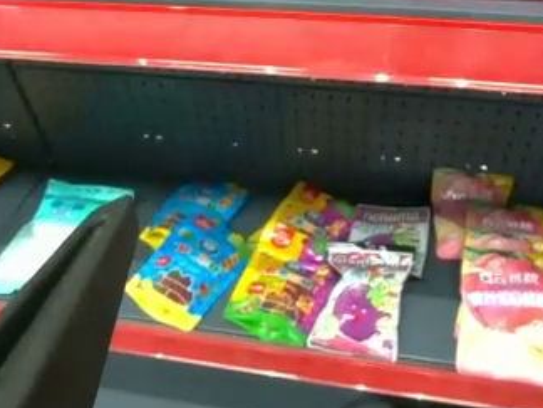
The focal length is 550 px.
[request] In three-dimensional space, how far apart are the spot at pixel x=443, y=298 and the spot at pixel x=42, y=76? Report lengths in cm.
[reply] Approximately 64.0 cm
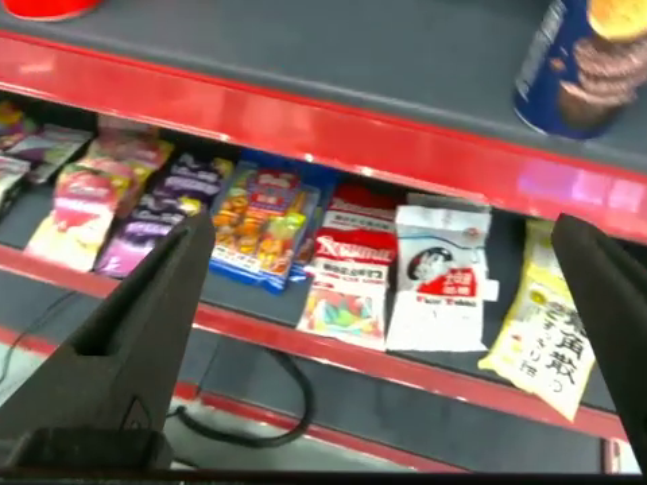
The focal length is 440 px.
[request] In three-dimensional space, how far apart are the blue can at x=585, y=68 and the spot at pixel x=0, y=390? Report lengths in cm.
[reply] Approximately 131.3 cm
